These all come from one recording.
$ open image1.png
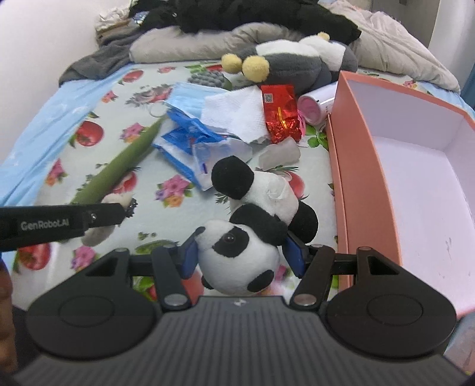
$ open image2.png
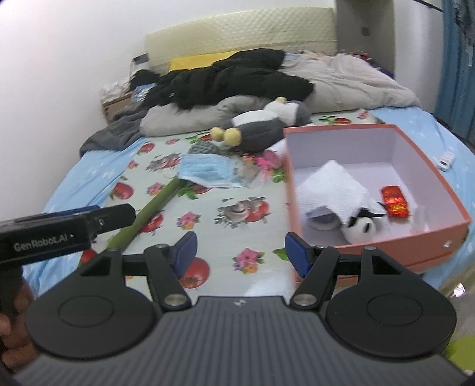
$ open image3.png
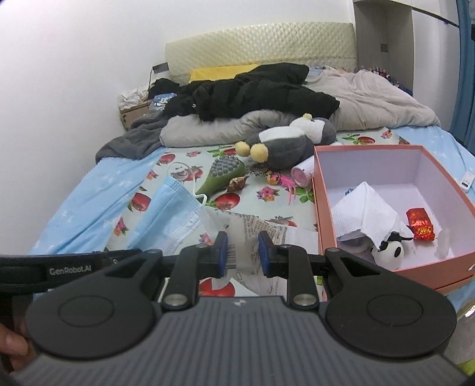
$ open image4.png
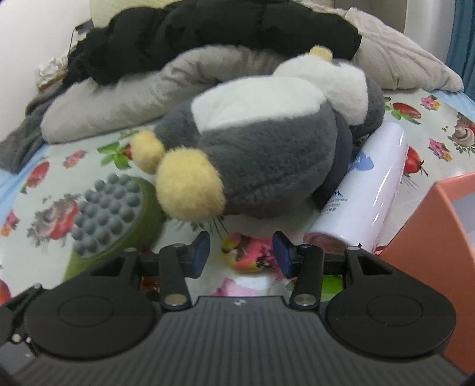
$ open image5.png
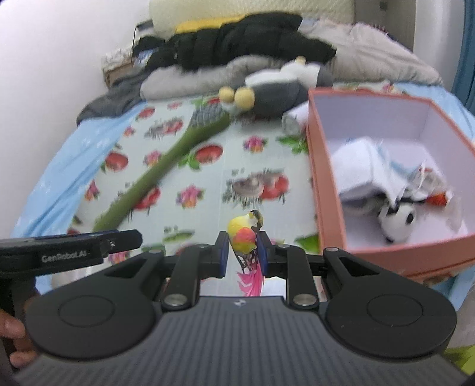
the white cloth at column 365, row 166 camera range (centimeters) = 25.6
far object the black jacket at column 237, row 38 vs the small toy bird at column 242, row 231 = black jacket
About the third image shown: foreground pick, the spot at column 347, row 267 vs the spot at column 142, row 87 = spot at column 347, row 267
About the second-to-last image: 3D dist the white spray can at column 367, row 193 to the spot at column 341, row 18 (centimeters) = 31.7
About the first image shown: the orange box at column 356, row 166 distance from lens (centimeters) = 21.8
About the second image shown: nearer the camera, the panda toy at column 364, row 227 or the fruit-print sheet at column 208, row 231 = panda toy
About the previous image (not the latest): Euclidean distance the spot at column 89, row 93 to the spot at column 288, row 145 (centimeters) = 49.0
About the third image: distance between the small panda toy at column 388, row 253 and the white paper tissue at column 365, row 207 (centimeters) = 8.7
